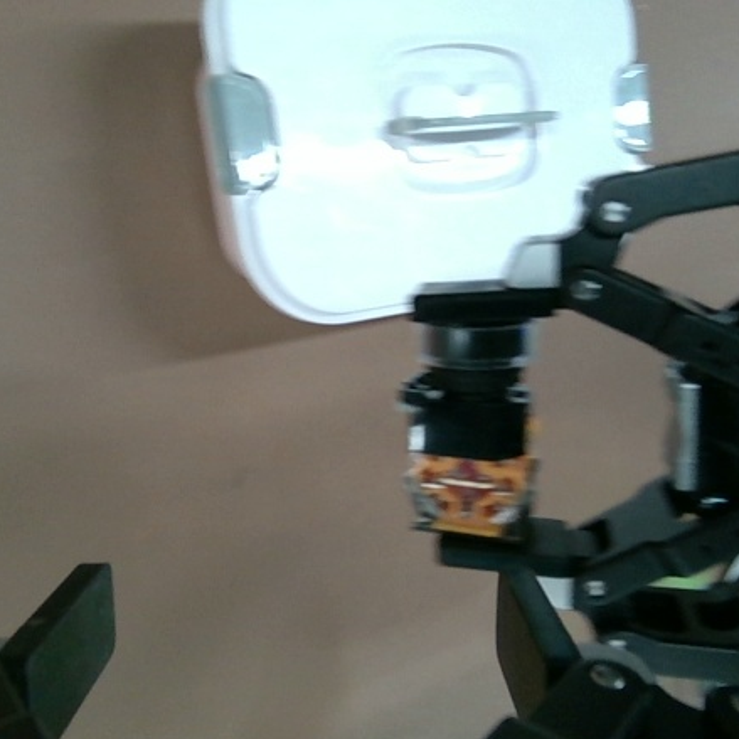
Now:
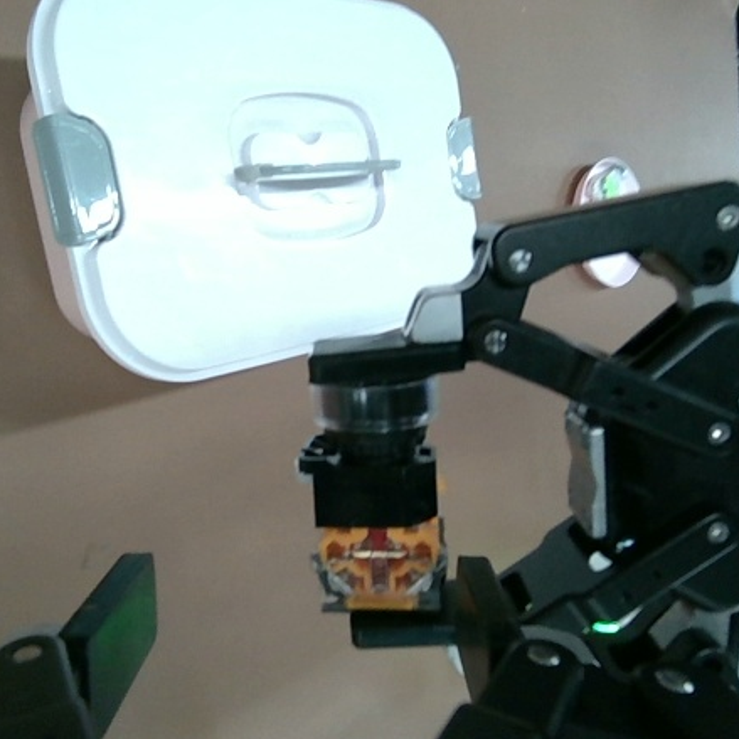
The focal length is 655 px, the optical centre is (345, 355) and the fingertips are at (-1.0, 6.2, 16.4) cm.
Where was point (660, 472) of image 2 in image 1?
out of view
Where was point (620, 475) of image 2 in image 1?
[712, 431]
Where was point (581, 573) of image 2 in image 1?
[663, 523]
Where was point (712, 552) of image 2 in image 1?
out of view
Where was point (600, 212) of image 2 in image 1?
[703, 163]
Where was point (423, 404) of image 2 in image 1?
[517, 347]
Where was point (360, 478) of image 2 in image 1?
[452, 412]
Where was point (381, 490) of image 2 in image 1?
[471, 425]
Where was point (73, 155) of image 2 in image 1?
[236, 111]
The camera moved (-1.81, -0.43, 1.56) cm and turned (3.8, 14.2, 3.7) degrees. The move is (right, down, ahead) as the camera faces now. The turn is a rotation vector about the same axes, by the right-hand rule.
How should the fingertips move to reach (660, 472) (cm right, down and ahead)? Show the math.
Same point in image 1: out of view, so can't triangulate
Depth by eye: about 16.0 cm
Right of the camera = (x - centre x) * depth / focal length = (660 - 345) * 16.0 / 655 = 7.7 cm
Down from the camera = (y - centre y) * depth / focal length = (472 - 355) * 16.0 / 655 = 2.9 cm
From the fingertips = (right, down, depth) - fingertips = (7.7, 2.9, 16.0) - (-1.0, 6.2, 16.4) = (8.7, -3.3, -0.4) cm
Between the fingers? no
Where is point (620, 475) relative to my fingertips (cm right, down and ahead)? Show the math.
Same point in image 1: (712, 431)
Lens distortion: small
With the camera's turn undone = (712, 431) rotated by (-3.8, -14.2, -3.7) degrees = (528, 449)
Parallax in x = 528 - 620 = -92 px
Pixels from centre = 528 - 345 = 183 px
Depth = (focal length * move right - pixels from centre * move ahead) / parallax = (655 * (-1.81) - 183 * 1.56) / (-92) = (-1185.55 - 285.48) / (-92) = -1471.03 / (-92) = 16.0 cm
Right of the camera = (x - centre x) * depth / focal length = (620 - 345) * 16.0 / 655 = 6.7 cm
Down from the camera = (y - centre y) * depth / focal length = (475 - 355) * 16.0 / 655 = 2.9 cm
From the fingertips = (right, down, depth) - fingertips = (6.7, 2.9, 16.0) - (-1.0, 6.2, 16.4) = (7.7, -3.3, -0.4) cm
Between the fingers? no
